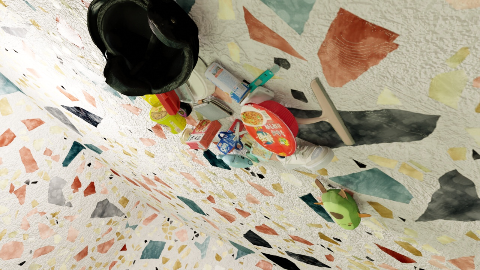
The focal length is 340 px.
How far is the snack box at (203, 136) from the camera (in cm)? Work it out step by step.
Edge pixels: (214, 120), (195, 149)
Actual size: about 13.1 cm
Size in the image = sqrt((214 - 195)^2 + (149 - 120)^2) = 35 px
Distance = focal length * actual size / size in the image = 340 * 13.1 / 35 = 127.3 cm
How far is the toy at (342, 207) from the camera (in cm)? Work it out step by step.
Edge pixels: (314, 181), (359, 223)
Actual size: about 21.9 cm
Size in the image = sqrt((359 - 314)^2 + (223 - 181)^2) = 62 px
Distance = focal length * actual size / size in the image = 340 * 21.9 / 62 = 120.1 cm
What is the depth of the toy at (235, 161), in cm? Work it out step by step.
Edge pixels: (217, 158), (253, 162)
Actual size: about 14.2 cm
Size in the image = sqrt((253 - 217)^2 + (162 - 158)^2) = 36 px
Distance = focal length * actual size / size in the image = 340 * 14.2 / 36 = 134.1 cm
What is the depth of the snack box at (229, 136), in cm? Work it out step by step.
Edge pixels: (219, 150), (246, 130)
Actual size: about 12.3 cm
Size in the image = sqrt((246 - 219)^2 + (150 - 130)^2) = 34 px
Distance = focal length * actual size / size in the image = 340 * 12.3 / 34 = 123.0 cm
